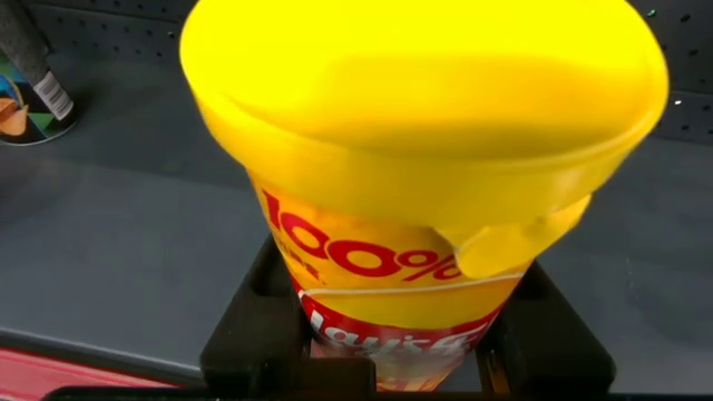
* **camera range to pixel x=673, y=167:** 34.7 cm.
* **camera range to pixel x=279, y=329:** 7.6 cm.
* **camera range to pixel x=457, y=295:** 6.4 cm.
* **camera range to pixel x=315, y=275:** 6.5 cm.
* **camera range to pixel x=162, y=198:** 28.3 cm.
